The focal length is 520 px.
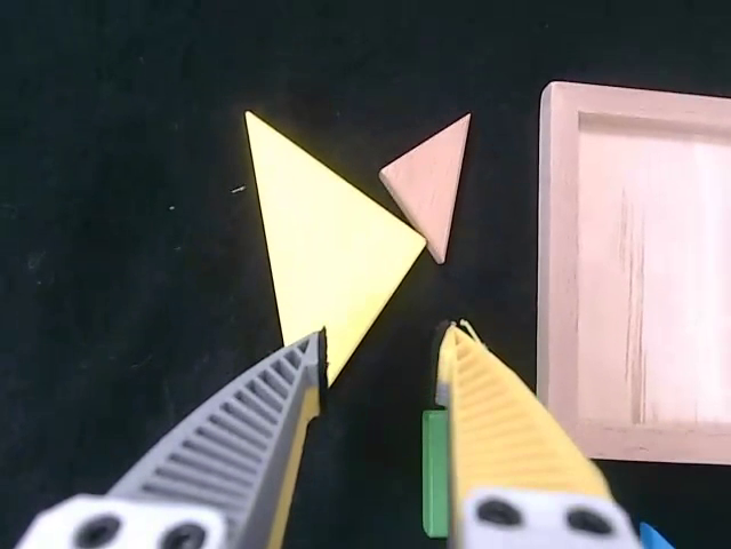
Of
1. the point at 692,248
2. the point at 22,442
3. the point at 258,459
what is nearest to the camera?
the point at 258,459

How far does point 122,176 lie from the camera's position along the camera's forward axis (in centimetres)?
15.8

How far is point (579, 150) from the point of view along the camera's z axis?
0.563 feet

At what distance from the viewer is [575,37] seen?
0.582 ft

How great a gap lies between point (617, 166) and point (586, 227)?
2.4cm

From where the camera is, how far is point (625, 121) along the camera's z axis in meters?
0.174

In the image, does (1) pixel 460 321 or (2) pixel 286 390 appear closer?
(2) pixel 286 390

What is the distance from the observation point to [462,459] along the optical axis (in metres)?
0.088

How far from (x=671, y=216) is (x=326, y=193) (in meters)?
0.114

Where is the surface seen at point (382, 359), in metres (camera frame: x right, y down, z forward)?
(0.009, 0.028, 0.159)

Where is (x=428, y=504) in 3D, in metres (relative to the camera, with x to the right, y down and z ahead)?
(0.021, 0.067, 0.148)

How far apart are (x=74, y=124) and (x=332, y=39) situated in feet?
0.278

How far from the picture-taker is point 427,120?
0.169m

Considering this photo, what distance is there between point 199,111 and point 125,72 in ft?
0.084

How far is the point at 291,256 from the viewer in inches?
6.20

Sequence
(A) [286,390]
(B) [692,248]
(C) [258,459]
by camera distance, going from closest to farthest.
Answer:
(C) [258,459] → (A) [286,390] → (B) [692,248]

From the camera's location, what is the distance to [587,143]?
17.2 centimetres

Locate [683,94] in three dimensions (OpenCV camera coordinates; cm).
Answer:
(11.2, -5.9, 17.6)

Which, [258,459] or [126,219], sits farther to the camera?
[126,219]

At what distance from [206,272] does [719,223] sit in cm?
16.8

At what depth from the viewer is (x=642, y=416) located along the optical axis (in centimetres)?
16.2

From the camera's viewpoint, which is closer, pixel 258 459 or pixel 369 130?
pixel 258 459

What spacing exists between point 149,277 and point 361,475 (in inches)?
3.40
